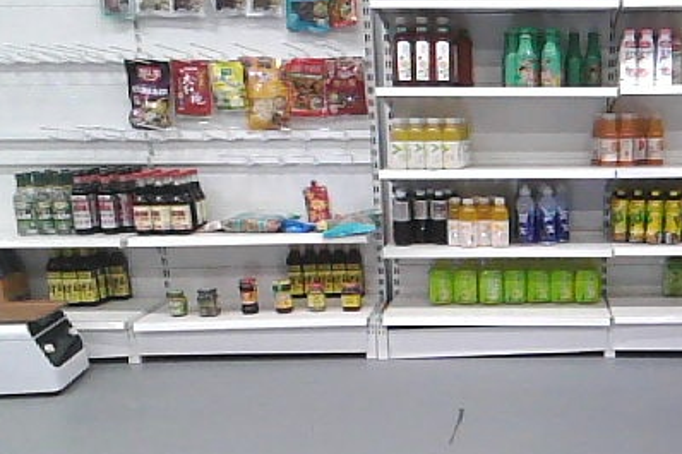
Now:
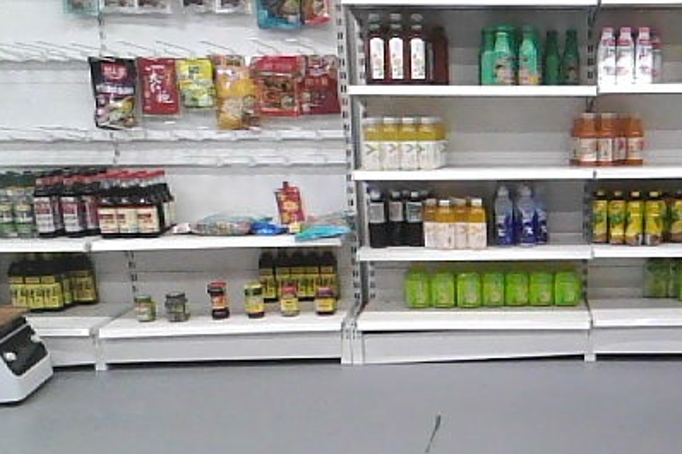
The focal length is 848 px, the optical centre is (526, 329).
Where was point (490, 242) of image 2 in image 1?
[513, 240]
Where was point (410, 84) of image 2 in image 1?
[435, 86]
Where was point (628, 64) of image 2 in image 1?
[648, 65]
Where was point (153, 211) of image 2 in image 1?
[186, 209]
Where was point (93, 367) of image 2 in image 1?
[127, 360]
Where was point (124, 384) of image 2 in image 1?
[156, 376]
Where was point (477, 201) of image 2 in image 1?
[499, 200]
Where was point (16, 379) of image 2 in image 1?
[54, 370]
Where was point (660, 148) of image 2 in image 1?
[680, 148]
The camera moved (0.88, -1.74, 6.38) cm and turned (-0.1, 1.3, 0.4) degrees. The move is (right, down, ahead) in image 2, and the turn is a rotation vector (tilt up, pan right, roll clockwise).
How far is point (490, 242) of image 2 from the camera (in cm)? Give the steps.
In image 1: (513, 240)
Lens distortion: small
With the camera's turn undone = (513, 240) rotated by (0.1, -1.3, -0.4) degrees = (493, 239)
Shift in x = 493 - 490 = 3 px, too small to triangulate
Depth ≈ 324.3 cm
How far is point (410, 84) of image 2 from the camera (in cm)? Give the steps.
In image 1: (435, 86)
Lens distortion: small
With the camera's turn undone = (435, 86) rotated by (0.1, -1.3, -0.4) degrees = (414, 84)
Shift in x = 414 - 410 = 4 px, too small to triangulate
Depth ≈ 301.4 cm
